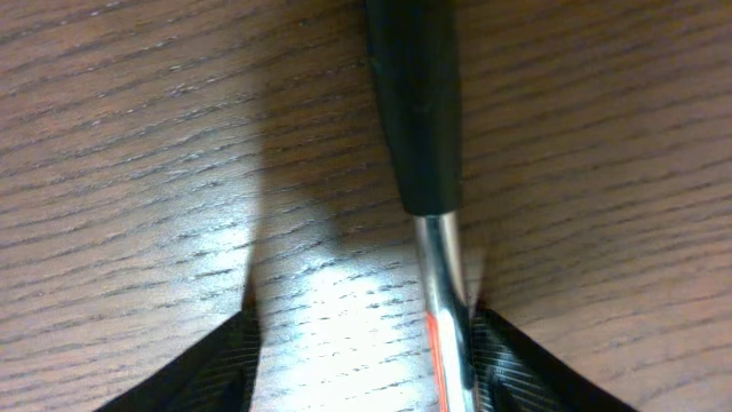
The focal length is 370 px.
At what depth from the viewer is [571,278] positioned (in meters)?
0.089

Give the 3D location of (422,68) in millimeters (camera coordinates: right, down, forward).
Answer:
(10, -23, 61)

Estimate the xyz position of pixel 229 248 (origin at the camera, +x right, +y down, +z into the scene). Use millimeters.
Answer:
(-32, 11, 88)

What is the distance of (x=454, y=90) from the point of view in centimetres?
6.5

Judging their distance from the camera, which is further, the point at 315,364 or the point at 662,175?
the point at 315,364

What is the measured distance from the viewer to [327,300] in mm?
93

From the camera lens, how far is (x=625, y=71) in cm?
7.2

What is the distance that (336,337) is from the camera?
97mm

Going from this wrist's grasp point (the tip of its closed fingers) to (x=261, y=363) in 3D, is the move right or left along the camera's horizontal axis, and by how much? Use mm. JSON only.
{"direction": "left", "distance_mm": 28}

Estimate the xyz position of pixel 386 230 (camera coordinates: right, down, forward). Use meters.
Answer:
(0.005, 0.006, 0.086)

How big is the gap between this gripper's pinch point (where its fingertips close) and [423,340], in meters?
0.016

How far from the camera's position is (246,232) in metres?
0.086

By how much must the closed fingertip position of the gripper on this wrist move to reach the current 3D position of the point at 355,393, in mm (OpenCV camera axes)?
(-2, 19, 10)

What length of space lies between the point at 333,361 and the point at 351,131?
62 mm

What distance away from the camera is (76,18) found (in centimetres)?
7.0

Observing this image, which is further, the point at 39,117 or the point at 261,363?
the point at 261,363

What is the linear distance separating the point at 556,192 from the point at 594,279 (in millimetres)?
26

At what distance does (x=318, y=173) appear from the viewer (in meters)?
0.081

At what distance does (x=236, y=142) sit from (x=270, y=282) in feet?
0.115

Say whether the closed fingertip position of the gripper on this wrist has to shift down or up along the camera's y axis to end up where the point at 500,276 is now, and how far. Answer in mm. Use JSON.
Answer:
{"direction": "up", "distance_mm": 17}

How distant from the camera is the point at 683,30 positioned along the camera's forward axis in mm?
69

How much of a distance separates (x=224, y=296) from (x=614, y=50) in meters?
0.101

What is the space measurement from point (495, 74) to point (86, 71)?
0.082 metres

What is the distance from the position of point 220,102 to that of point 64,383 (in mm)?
97

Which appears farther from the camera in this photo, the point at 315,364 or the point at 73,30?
the point at 315,364
